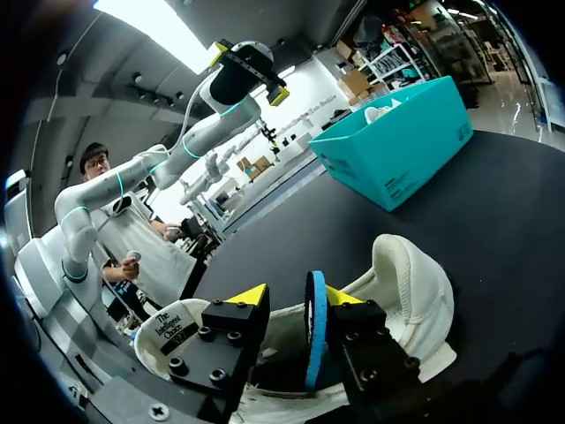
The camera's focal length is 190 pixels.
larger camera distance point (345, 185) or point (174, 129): Point (174, 129).
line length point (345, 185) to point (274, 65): 487 cm.
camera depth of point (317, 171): 78 cm.
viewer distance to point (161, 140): 387 cm.
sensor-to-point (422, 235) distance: 20 cm.
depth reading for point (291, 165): 152 cm.
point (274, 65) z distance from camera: 352 cm.
